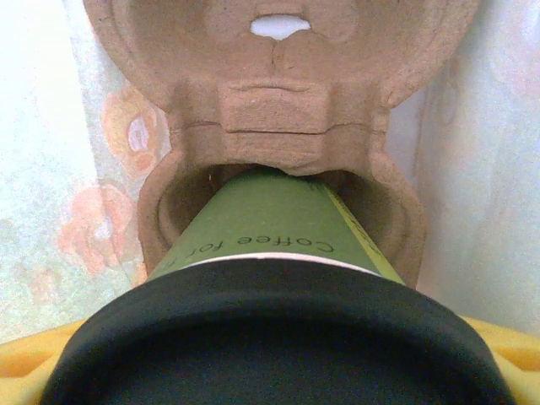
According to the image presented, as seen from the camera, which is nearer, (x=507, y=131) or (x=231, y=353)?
(x=231, y=353)

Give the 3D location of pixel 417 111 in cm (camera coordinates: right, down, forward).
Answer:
(6.3, -3.9, 13.8)

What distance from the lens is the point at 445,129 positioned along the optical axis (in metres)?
0.140

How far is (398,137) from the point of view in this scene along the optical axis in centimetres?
14.4

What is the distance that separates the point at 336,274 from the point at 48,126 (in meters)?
0.160

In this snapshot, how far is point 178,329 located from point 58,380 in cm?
2.6

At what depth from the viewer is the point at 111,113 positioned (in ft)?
0.495

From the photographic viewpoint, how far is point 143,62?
0.356 feet

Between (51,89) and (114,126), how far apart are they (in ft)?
0.104

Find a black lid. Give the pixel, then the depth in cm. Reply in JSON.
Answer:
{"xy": [270, 347], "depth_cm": 5.5}

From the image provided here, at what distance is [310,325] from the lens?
58mm

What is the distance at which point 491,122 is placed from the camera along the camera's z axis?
135 millimetres

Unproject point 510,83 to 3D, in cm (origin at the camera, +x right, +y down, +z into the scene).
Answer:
(9.6, -4.7, 12.9)

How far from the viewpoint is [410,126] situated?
14.1 cm

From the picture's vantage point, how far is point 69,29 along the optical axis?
13.6 cm

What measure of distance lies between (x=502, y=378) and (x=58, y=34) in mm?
183

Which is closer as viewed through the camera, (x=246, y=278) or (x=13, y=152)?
(x=246, y=278)

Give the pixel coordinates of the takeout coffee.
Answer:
(270,219)

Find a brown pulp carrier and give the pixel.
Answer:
(278,110)

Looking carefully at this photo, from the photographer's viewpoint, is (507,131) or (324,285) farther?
(507,131)
